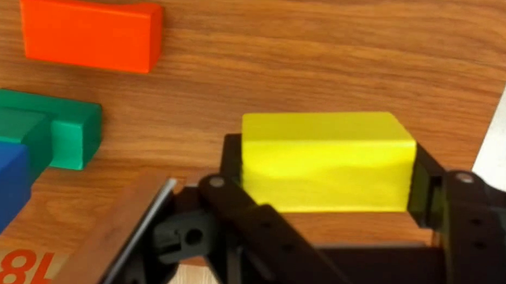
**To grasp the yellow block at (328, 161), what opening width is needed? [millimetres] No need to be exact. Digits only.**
37

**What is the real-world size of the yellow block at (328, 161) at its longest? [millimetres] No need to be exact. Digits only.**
61

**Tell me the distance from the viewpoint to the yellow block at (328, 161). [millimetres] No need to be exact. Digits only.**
141

